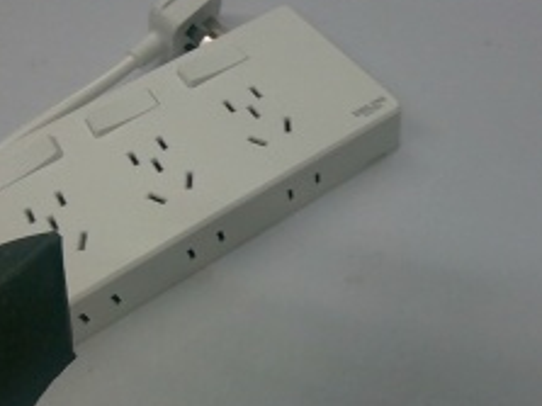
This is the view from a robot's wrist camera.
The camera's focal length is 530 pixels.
Measure how far the surface at <190, 44> and the surface at <96, 171> are from each other.
around 9.4 centimeters

Measure how far the surface at <538, 326> and the surface at <450, 363> are from each other.
around 3.3 centimeters

Measure how far the surface at <445, 341> and the surface at <329, 244> are from each other.
around 5.5 centimeters

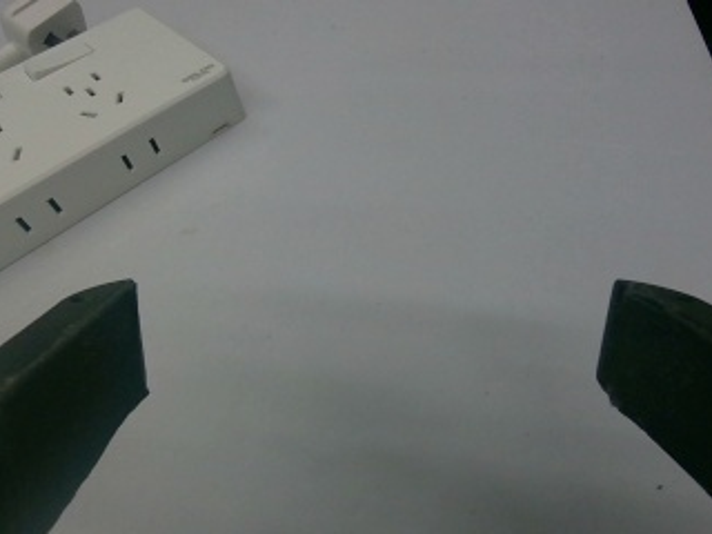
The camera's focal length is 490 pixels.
Measure how far the surface at <208, 47> and the surface at <14, 256> are from each other.
around 14.4 centimeters

Measure how far the surface at <152, 397> and the surface at <457, 290> are from each other.
around 9.9 centimeters

Measure how far the surface at <366, 256> and the surface at <495, 305> are from each other.
around 4.4 centimeters

